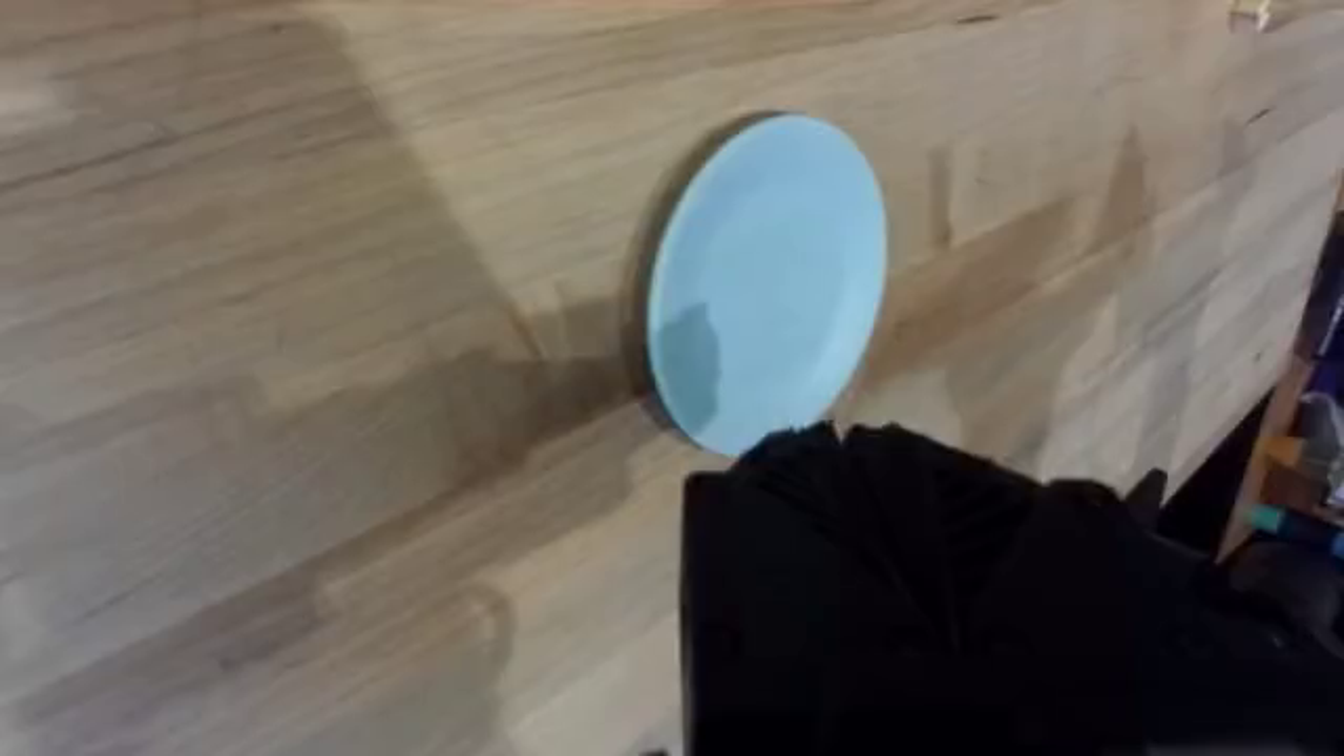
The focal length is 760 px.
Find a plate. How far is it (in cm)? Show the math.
Position in the image: (767, 280)
Edge pixels: (724, 454), (808, 118)
Apparent span = √((808 − 724)² + (454 − 118)²) = 346 px
True span ≈ 11.3 cm
Distance = focal length × true span / apparent span = 760 × 11.3 / 346 = 24.8 cm
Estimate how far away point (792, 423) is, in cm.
28.4
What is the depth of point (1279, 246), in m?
0.715
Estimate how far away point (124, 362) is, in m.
0.149
